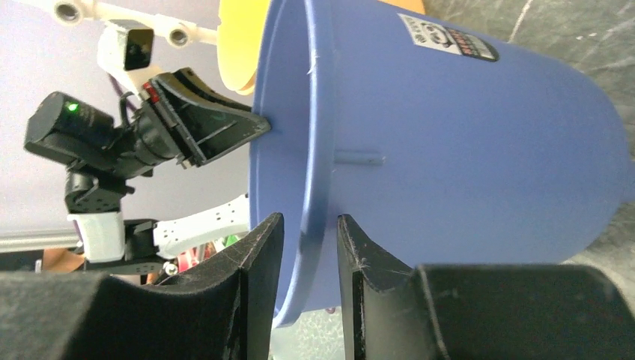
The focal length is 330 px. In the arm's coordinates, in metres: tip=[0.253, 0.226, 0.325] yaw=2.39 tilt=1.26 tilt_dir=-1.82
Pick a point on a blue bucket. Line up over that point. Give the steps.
Blue bucket: pixel (444, 136)
Where the gripper would land: (310, 219)
Error right in the picture ≈ 0.025 m
Error up in the picture ≈ 0.042 m
Picture right, in the arm's axes = (cos(yaw), sin(yaw)) = (cos(2.39), sin(2.39)) = (-0.731, 0.683)
Picture up, in the arm's axes = (-sin(yaw), cos(yaw)) = (-0.683, -0.731)
Move = error right · picture right + error up · picture up = 0.025 · (-0.731, 0.683) + 0.042 · (-0.683, -0.731) = (-0.047, -0.014) m
New position = tip + move = (0.253, 0.226) + (-0.047, -0.014) = (0.206, 0.212) m
Distance to move = √((-0.047)² + (-0.014)²) = 0.049 m
Lined up before moving (within 0.02 m)? 0.049 ≥ 0.02, so no
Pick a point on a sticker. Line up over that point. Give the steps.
Sticker: pixel (435, 37)
Where the gripper would land: (310, 219)
Error right in the picture ≈ 0.017 m
Error up in the picture ≈ 0.103 m
Picture right, in the arm's axes = (cos(yaw), sin(yaw)) = (cos(2.39), sin(2.39)) = (-0.731, 0.683)
Picture up, in the arm's axes = (-sin(yaw), cos(yaw)) = (-0.683, -0.731)
Move = error right · picture right + error up · picture up = 0.017 · (-0.731, 0.683) + 0.103 · (-0.683, -0.731) = (-0.083, -0.064) m
New position = tip + move = (0.253, 0.226) + (-0.083, -0.064) = (0.170, 0.162) m
Distance to move = √((-0.083)² + (-0.064)²) = 0.105 m
Lined up before moving (within 0.02 m)? 0.105 ≥ 0.02, so no
